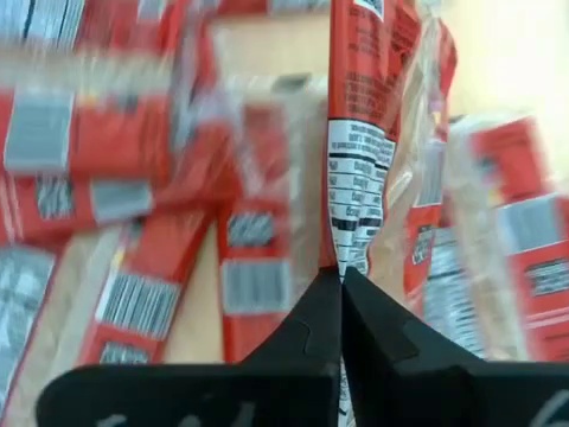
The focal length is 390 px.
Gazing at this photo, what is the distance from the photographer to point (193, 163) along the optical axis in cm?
19.9

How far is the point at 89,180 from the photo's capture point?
7.46 inches

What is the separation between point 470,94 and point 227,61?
15.2cm

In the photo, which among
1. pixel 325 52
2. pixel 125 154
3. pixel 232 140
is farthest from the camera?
pixel 325 52

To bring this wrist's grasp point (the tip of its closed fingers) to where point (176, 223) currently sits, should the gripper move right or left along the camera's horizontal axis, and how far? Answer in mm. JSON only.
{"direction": "left", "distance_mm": 73}

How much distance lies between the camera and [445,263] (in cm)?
21.1

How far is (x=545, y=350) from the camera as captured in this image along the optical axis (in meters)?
0.203

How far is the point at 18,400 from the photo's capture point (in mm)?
195

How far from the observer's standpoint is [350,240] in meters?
0.101

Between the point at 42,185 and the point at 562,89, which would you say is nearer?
the point at 42,185

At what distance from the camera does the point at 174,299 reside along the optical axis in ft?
0.669

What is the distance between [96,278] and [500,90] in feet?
0.864

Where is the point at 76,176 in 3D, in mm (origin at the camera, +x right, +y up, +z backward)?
(-98, 18, -186)

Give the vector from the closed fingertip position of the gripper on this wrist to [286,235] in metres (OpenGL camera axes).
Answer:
(-0.015, 0.008, -0.099)

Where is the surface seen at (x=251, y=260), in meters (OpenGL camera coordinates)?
(-0.017, -0.025, -0.206)

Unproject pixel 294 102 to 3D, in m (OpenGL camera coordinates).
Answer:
(0.006, 0.063, -0.218)

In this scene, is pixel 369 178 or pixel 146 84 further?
pixel 146 84

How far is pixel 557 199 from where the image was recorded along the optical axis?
214 millimetres

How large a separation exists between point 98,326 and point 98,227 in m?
0.051

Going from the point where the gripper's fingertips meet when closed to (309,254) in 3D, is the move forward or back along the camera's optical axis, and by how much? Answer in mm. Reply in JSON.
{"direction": "forward", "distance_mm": 99}

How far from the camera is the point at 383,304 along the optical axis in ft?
0.260

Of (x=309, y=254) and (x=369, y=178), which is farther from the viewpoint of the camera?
(x=309, y=254)

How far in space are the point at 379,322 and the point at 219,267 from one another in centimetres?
15.2

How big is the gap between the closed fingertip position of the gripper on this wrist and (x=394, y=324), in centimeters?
3.9

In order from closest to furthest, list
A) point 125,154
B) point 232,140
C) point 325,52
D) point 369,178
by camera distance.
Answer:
point 369,178 → point 125,154 → point 232,140 → point 325,52

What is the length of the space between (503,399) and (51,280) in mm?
216
